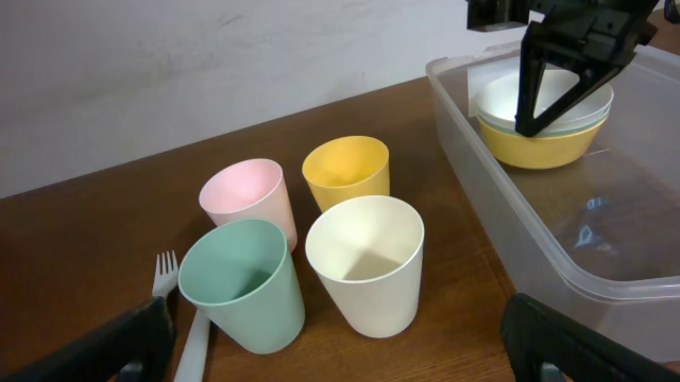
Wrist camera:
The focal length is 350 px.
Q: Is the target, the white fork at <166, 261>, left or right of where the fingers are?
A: left
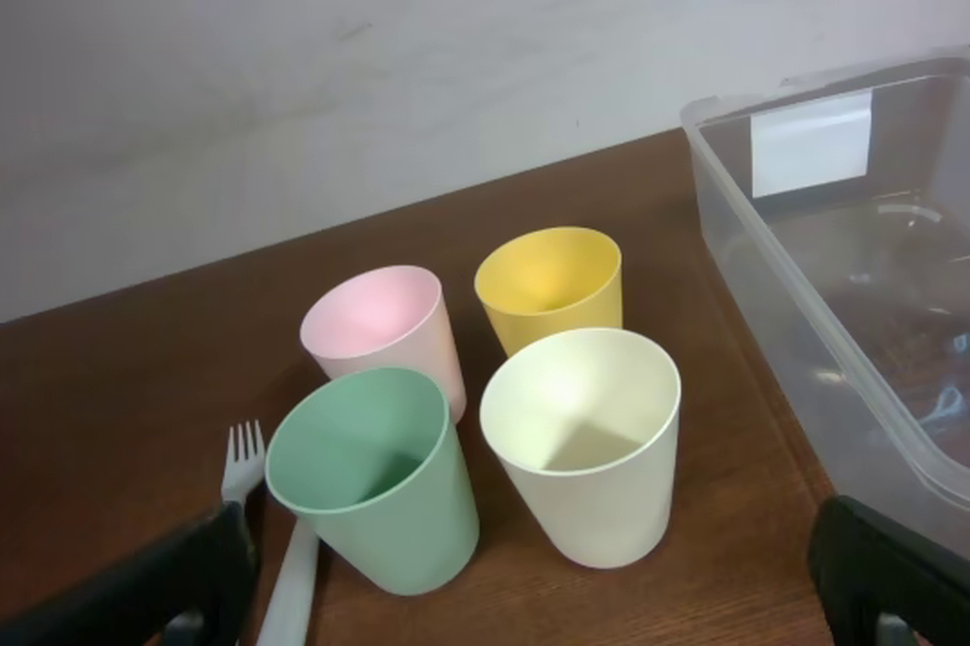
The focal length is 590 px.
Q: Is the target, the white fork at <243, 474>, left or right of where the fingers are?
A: left
